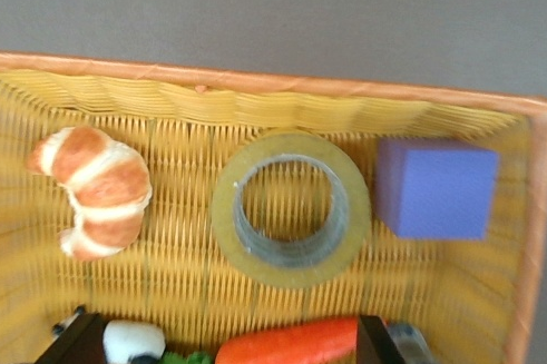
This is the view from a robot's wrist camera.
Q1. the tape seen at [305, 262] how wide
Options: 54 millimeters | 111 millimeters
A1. 111 millimeters

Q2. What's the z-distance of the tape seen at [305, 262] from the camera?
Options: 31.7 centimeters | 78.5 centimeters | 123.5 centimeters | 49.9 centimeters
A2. 31.7 centimeters

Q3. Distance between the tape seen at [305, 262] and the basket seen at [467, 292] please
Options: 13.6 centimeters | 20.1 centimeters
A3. 13.6 centimeters

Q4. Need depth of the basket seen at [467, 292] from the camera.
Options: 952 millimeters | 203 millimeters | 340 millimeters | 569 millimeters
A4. 340 millimeters

